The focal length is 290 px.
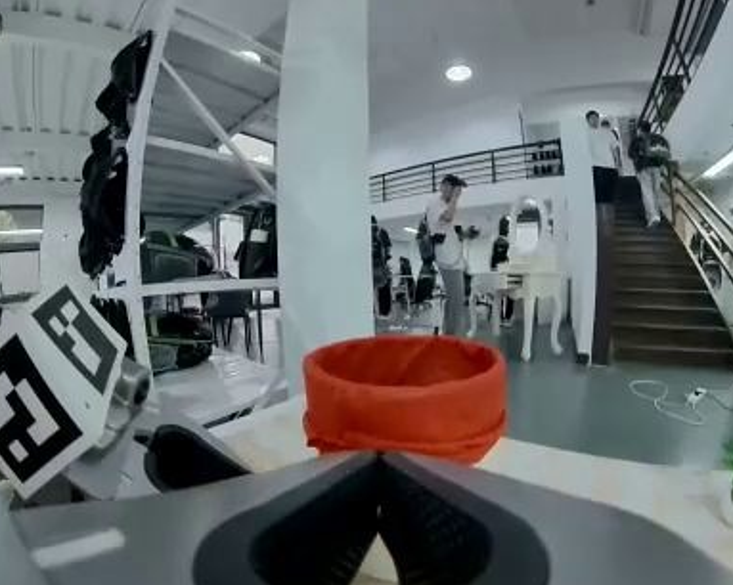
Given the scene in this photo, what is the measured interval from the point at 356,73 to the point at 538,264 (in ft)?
7.168

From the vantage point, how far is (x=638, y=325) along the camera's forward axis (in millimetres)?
1974

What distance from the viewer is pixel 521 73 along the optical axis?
15.592 ft

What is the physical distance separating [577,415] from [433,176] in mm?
5866

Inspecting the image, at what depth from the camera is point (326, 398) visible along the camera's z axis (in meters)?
0.197

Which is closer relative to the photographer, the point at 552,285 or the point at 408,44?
the point at 552,285

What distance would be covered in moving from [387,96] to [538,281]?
5884mm

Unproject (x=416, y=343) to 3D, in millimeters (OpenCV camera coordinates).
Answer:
(59, 60, 335)

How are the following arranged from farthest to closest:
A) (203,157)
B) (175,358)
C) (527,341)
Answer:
1. (527,341)
2. (175,358)
3. (203,157)

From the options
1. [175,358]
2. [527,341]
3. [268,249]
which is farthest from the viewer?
[527,341]

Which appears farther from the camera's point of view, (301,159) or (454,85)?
(454,85)

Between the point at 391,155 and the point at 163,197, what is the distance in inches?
239.43

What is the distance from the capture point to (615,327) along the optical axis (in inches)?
82.37

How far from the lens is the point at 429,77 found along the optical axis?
548.1 centimetres

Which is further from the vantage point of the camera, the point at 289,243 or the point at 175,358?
the point at 175,358

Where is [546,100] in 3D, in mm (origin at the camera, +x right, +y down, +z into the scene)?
(3785, -4213, 4934)

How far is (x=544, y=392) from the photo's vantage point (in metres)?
1.617

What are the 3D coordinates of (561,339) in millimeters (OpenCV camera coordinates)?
(2166, 506, 2778)

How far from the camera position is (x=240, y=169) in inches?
38.48

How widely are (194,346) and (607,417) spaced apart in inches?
85.97

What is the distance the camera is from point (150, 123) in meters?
1.182

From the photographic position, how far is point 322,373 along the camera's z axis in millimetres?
210

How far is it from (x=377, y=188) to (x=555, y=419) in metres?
6.405
